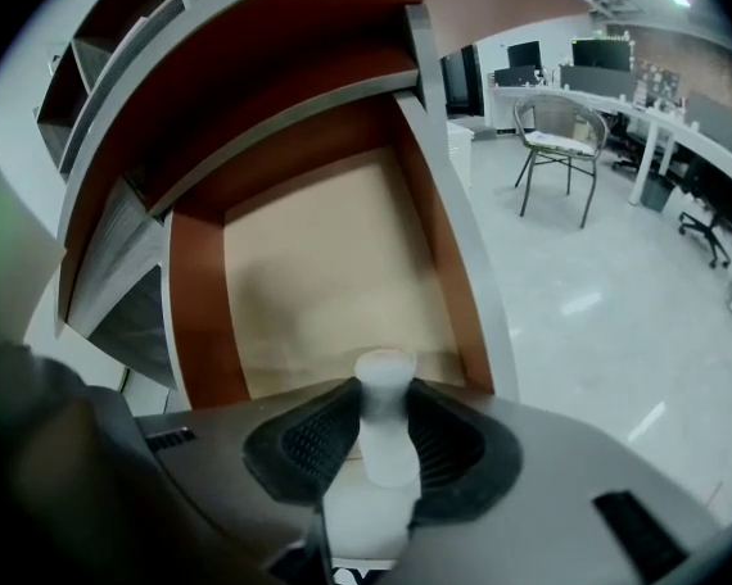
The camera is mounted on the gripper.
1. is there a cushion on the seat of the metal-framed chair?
yes, there's a light-colored cushion on it.
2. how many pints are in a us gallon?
there are 8 pints in a us gallon.
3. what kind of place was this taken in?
it looks like an office, with desks, monitors and a shiny pale floor.
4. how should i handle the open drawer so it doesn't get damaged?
slide it straight in and out gently, without pressing down on its front edge.
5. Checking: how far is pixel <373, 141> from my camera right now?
Approximately 4.6 in.
